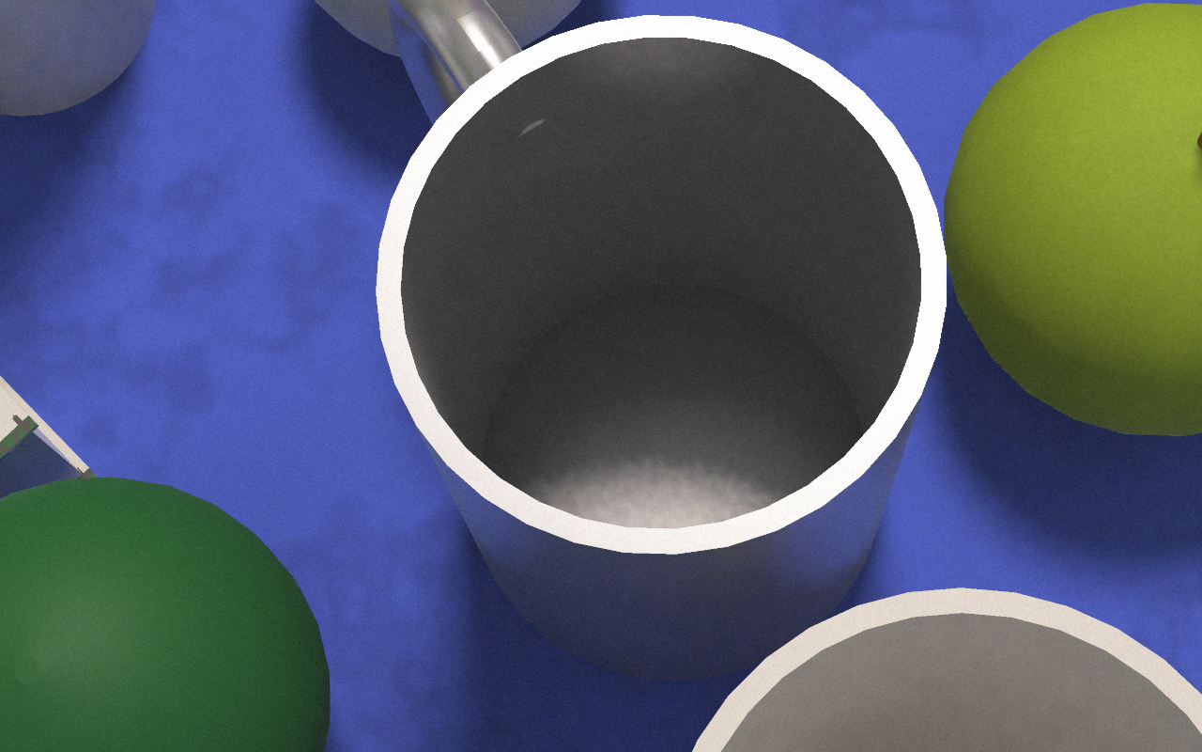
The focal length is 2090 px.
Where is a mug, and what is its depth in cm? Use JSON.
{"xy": [657, 324], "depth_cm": 34.8}
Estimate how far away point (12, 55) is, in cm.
34.7
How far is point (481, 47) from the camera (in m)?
0.275
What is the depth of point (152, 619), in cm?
27.8
